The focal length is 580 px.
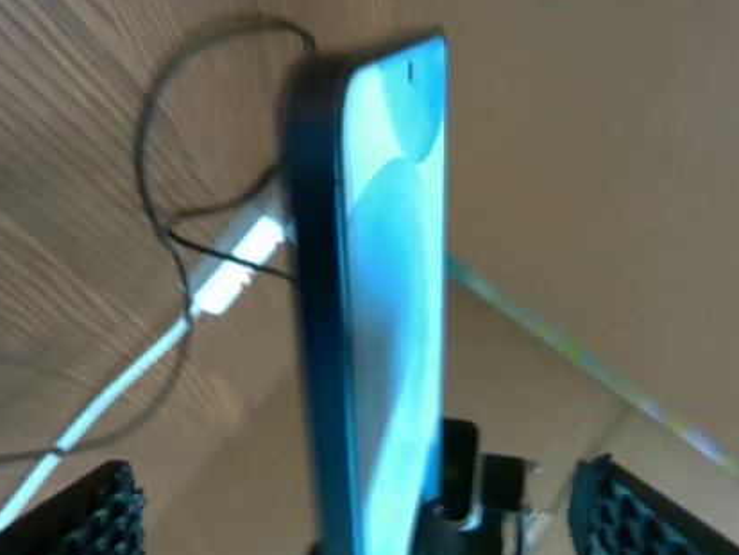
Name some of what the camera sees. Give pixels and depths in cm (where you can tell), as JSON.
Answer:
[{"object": "socket", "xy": [237, 274], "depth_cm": 54.6}, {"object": "white cord", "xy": [95, 409]}, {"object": "phone", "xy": [371, 287], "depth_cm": 8.4}]

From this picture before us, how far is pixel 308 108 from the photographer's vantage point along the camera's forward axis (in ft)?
0.21

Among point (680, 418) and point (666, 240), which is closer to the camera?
point (666, 240)

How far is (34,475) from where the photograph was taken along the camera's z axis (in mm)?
511

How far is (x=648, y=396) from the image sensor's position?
87.6 cm

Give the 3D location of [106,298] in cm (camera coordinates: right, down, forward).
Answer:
(-20.8, 1.6, 44.9)

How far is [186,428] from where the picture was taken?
0.74 metres

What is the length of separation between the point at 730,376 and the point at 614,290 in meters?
0.17

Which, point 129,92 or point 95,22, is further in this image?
point 129,92

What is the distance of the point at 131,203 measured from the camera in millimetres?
410

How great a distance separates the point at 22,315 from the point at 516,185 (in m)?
0.51

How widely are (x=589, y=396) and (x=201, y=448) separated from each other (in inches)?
23.45

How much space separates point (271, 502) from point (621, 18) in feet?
2.52

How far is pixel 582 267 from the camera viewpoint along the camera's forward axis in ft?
2.34

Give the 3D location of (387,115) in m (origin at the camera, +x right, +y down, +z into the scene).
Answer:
(0.002, -0.023, 0.083)

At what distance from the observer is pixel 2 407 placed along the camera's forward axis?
0.42 meters

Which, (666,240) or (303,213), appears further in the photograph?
(666,240)

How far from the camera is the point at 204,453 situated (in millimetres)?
848
